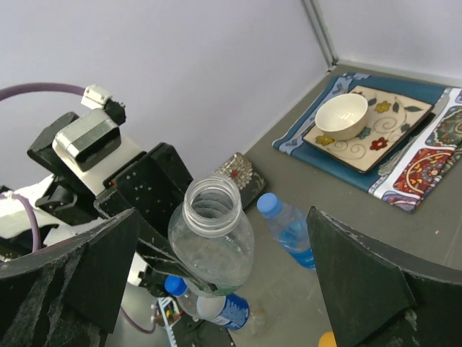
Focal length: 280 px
The along-axis distance from the fingertips to the blue cap near (268, 204) works out to 150 millimetres.
Compared with the jaws, the blue cap near (268, 204) is off to the right.
